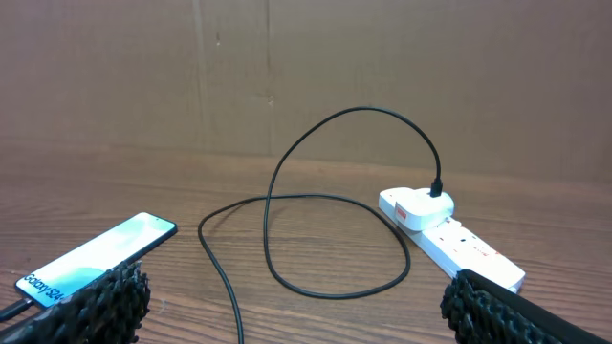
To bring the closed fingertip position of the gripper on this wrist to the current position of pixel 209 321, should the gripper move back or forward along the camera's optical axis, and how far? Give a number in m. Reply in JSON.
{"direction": "forward", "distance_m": 0.199}

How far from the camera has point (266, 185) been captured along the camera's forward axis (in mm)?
539

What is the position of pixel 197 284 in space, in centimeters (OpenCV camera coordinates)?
(-11.5, 12.3, 33.6)

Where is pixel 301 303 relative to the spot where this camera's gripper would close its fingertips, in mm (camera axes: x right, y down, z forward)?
(-1, 100, 219)

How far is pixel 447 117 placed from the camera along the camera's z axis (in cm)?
56.7

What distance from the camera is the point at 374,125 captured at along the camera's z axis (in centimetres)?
59.6

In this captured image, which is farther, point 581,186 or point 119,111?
point 119,111

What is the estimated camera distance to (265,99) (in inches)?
24.10

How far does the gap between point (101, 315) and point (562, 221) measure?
1.864 feet

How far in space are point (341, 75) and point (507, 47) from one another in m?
0.275

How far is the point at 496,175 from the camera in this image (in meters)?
0.579

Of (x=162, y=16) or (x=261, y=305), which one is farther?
(x=162, y=16)

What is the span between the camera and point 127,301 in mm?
83

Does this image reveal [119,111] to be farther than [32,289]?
Yes

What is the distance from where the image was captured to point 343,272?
0.351 metres

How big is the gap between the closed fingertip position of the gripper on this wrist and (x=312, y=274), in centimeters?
26.8

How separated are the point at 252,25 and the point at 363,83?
228 millimetres

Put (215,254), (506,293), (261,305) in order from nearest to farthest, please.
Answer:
(506,293) < (261,305) < (215,254)

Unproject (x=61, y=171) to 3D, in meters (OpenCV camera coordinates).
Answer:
(-0.460, 0.002, 0.585)

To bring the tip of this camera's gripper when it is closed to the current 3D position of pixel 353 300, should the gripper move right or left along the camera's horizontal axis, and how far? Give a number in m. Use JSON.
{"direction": "right", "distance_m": 0.052}

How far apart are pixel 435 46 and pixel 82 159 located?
2.352 ft

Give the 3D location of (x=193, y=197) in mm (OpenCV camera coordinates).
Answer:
(-177, 43, 503)

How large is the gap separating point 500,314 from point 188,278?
0.331 meters

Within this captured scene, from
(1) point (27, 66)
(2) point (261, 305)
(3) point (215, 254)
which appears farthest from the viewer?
(1) point (27, 66)

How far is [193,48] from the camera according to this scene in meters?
0.597

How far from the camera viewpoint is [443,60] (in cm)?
53.3

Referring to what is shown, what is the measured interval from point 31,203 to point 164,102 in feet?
0.954
